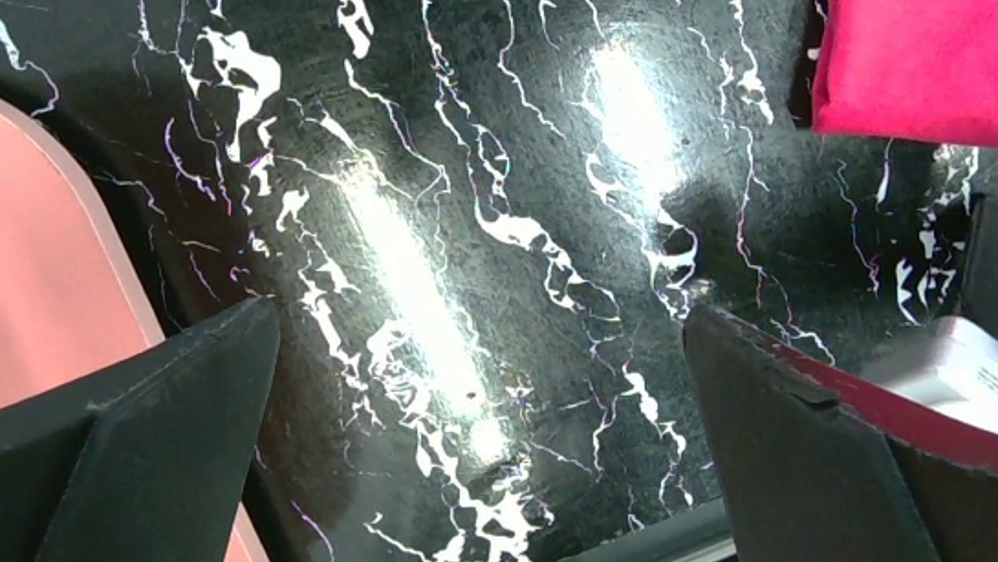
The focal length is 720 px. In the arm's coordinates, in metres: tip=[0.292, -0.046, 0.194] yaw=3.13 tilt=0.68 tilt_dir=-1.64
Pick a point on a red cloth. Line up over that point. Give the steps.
Red cloth: at (949, 30)
Going straight down, the gripper lands at: (466, 196)
Gap right in the image ≈ 0.204 m
Gap up in the image ≈ 0.077 m
Image right, in the arm's axes = (cos(yaw), sin(yaw)) = (cos(3.13), sin(3.13)) = (-1.000, 0.012)
Image up, in the arm's axes = (-sin(yaw), cos(yaw)) = (-0.012, -1.000)
Move = gap right × image right + gap up × image up = 0.204 × (-1.000, 0.012) + 0.077 × (-0.012, -1.000) = (-0.205, -0.075) m
New position = tip + move = (0.292, -0.046) + (-0.205, -0.075) = (0.087, -0.121) m
Length of the move = √((-0.205)² + (-0.075)²) = 0.218 m
Lined up before moving (within 0.02 m)? 0.218 ≥ 0.02, so no
